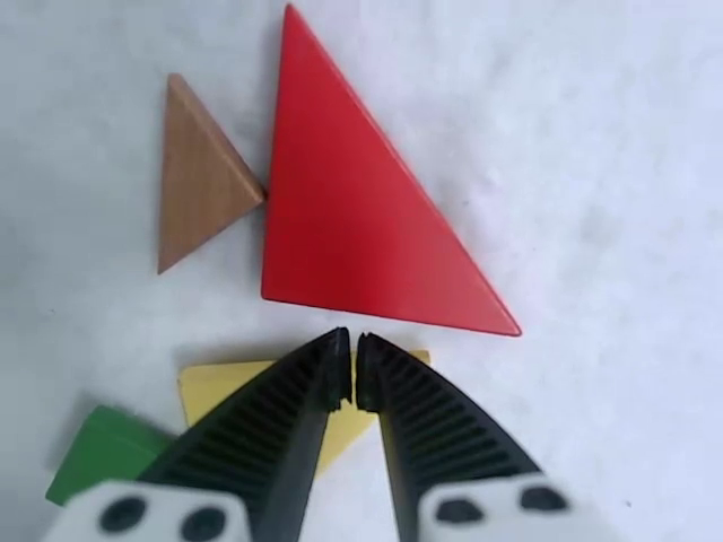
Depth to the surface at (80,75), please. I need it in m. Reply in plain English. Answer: The camera sees the surface at (80,75) at a depth of 0.117 m.
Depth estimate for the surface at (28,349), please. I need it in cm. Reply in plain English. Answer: The surface at (28,349) lies at roughly 14.1 cm from the camera.
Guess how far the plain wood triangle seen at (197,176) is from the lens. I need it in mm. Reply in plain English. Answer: The camera sees the plain wood triangle seen at (197,176) at a depth of 115 mm.
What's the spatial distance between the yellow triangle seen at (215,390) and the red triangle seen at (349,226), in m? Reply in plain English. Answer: The actual distance between the yellow triangle seen at (215,390) and the red triangle seen at (349,226) is close to 0.059 m.
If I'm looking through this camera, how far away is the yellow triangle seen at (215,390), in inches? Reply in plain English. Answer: The yellow triangle seen at (215,390) is at a depth of 5.4 in.
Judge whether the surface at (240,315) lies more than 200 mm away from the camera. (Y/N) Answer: N
